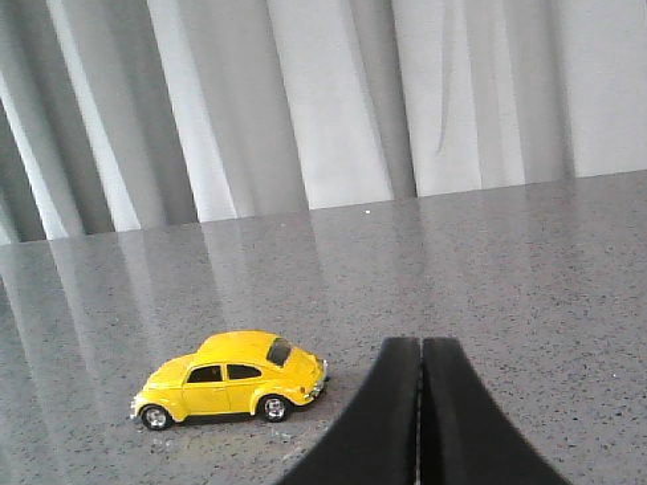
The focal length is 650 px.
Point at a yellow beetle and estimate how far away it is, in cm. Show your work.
Pixel: (243, 371)
Opposite edges: (145, 384), (326, 370)
Apparent size = √((326 - 145)² + (384 - 370)²) = 182 px
Physical size ≈ 10.2 cm
Distance = focal length × physical size / apparent size = 650 × 10.2 / 182 = 36.4 cm
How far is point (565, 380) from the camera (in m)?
0.358
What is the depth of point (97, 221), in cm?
81.6
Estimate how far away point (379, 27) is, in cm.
71.9
